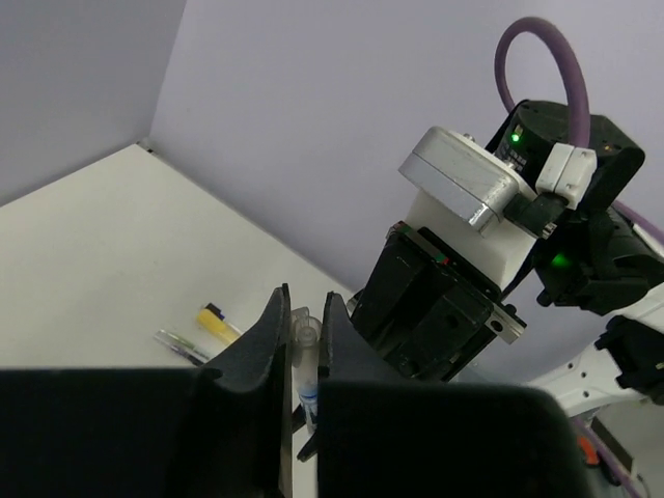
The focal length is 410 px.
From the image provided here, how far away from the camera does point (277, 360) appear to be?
0.085 metres

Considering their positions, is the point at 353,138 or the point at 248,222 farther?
the point at 248,222

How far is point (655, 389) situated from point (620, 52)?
43.9cm

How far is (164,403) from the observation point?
1.28 inches

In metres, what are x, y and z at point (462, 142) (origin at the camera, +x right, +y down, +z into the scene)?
(0.051, -0.042, 0.156)

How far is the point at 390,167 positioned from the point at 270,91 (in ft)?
0.821

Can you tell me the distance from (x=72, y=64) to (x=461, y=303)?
23.55 inches

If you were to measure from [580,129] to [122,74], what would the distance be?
26.82 inches

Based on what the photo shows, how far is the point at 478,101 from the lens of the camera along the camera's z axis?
2.058 feet

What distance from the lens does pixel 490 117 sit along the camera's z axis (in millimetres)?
636

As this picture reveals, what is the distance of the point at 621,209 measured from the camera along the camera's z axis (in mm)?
340

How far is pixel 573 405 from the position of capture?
0.474 metres

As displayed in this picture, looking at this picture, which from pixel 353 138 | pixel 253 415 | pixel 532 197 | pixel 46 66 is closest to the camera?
pixel 253 415

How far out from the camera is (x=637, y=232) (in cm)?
29.0

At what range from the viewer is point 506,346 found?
86.7 centimetres

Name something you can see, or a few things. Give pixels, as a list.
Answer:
- blue pen [306, 399]

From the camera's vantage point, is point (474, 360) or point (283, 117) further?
point (474, 360)

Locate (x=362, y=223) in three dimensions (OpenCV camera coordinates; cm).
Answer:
(6.3, -5.5, 80.0)
